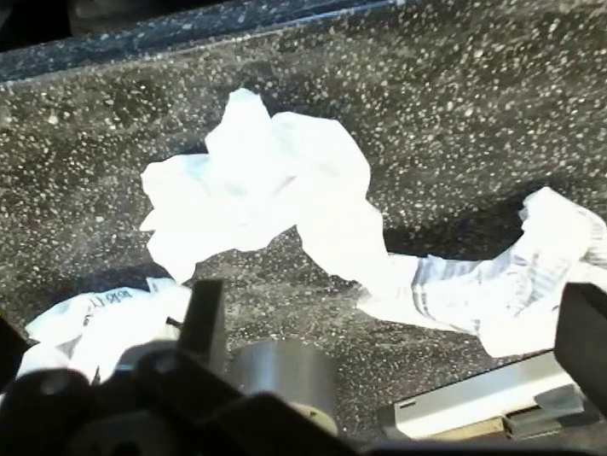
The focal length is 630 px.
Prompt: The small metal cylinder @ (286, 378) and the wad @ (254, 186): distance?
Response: The small metal cylinder @ (286, 378) and the wad @ (254, 186) sit about 180 mm from each other.

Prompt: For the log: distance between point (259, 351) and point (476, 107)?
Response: distance from point (259, 351) to point (476, 107) is roughly 244 mm

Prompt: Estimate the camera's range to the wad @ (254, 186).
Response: The range from the camera to the wad @ (254, 186) is 316 mm.

